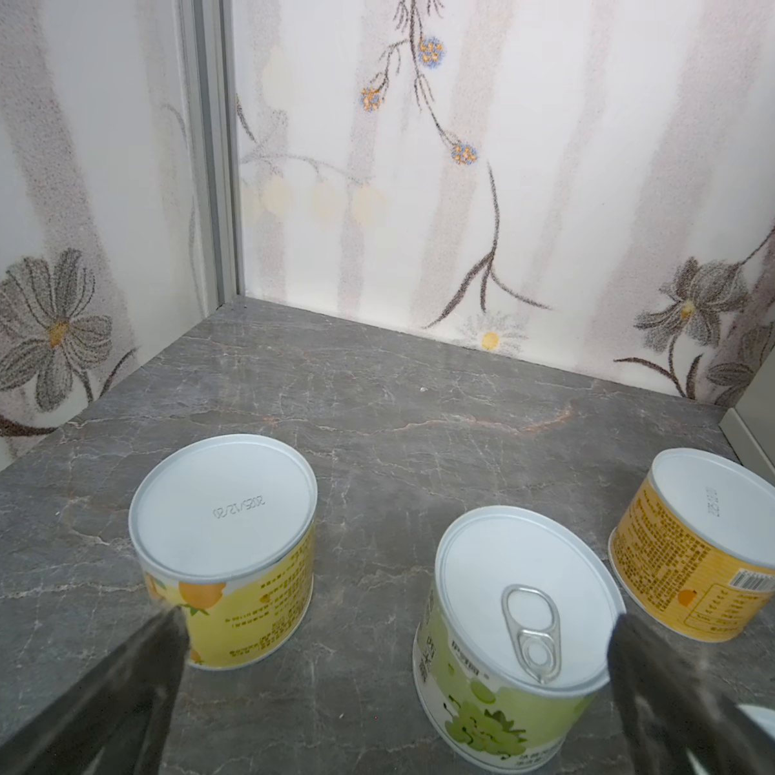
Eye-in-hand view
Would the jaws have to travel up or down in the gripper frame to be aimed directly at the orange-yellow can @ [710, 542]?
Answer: down
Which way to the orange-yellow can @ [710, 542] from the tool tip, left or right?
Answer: right
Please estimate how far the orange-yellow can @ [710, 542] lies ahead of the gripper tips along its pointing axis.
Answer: ~9 centimeters
